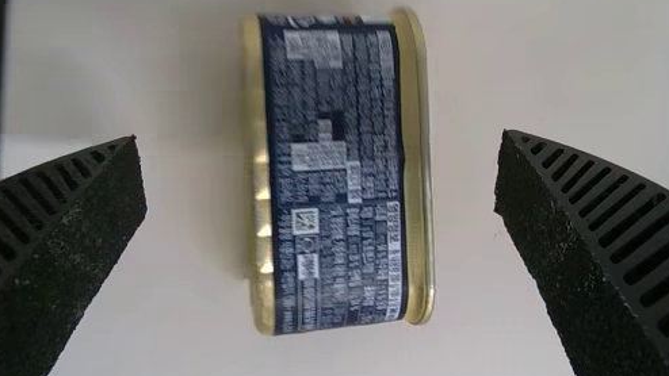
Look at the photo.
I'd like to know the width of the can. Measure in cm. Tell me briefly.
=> Around 4.8 centimetres, I'd say.
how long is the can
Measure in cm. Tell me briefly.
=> That's around 8.4 centimetres.
